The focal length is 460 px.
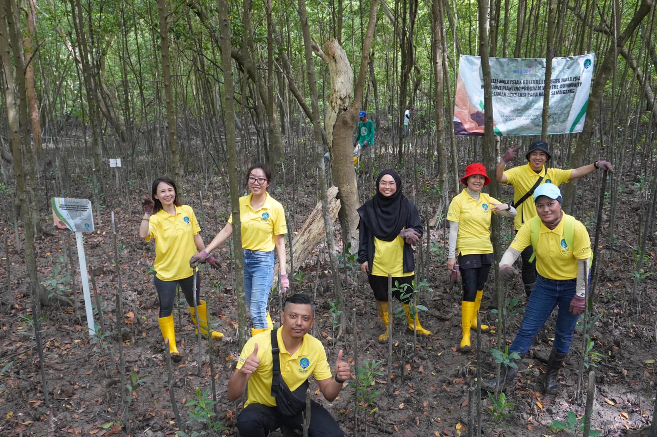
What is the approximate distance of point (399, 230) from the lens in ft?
11.3

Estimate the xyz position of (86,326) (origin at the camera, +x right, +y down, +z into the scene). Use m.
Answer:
(-2.17, 0.97, 4.15)

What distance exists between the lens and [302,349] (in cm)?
242

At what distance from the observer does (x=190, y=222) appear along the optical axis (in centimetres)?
360

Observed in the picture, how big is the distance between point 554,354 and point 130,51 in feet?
63.9

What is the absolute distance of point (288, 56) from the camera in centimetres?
946

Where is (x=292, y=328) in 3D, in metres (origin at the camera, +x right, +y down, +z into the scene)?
(-0.18, 0.55, 2.30)

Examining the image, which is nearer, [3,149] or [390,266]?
[390,266]

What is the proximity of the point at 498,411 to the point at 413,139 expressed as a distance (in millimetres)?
9888

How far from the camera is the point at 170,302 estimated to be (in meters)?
3.44

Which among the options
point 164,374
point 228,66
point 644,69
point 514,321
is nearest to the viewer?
point 228,66

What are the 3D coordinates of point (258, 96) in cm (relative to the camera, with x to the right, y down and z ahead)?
(-120, -211, 801)

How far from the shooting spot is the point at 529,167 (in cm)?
375

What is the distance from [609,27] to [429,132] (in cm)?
443

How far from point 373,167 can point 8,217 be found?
6142mm

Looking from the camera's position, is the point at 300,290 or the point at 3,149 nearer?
the point at 300,290

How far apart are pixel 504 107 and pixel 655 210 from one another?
2.26 metres

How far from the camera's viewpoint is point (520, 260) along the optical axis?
4.64 m

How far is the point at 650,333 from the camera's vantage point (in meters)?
3.57

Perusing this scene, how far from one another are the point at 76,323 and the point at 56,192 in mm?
5059

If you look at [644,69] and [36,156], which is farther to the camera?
[36,156]

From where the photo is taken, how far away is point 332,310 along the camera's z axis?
3.55 metres

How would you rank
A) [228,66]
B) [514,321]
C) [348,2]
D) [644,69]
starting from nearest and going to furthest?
[228,66], [514,321], [644,69], [348,2]
